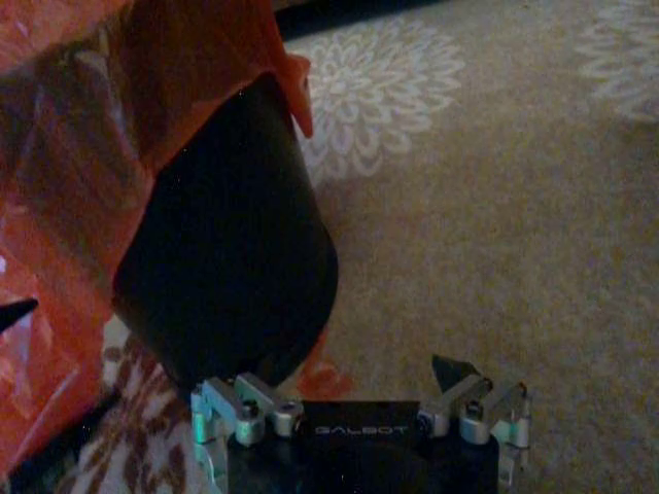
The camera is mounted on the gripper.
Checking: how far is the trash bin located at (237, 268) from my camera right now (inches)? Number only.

10.8

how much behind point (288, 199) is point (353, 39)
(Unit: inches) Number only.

17.6

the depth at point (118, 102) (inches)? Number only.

7.0

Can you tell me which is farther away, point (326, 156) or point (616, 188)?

point (326, 156)

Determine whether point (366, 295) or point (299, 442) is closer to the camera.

point (299, 442)

